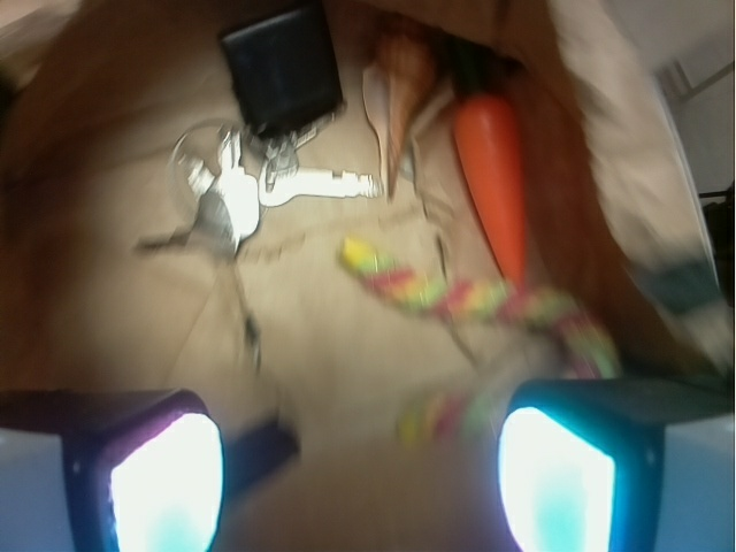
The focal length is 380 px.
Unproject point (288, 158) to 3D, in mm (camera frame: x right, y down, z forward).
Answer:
(-33, -66, 202)

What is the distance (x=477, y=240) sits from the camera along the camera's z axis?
207mm

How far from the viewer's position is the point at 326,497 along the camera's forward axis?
8.06 inches

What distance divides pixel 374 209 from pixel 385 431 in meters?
0.122

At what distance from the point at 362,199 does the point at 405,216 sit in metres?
0.025

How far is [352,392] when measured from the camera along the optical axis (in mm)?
206

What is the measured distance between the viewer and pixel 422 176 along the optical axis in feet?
0.681

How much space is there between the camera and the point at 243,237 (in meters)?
0.200

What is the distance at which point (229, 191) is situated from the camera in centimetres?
19.9

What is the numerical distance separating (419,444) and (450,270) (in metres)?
0.098

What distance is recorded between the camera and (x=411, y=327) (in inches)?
8.18

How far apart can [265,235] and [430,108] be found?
11.2 cm

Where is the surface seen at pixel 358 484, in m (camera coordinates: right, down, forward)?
(0.005, 0.112, 0.206)

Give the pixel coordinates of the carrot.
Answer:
(493,173)

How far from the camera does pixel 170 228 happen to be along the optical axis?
0.196m

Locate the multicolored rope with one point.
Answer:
(484, 303)
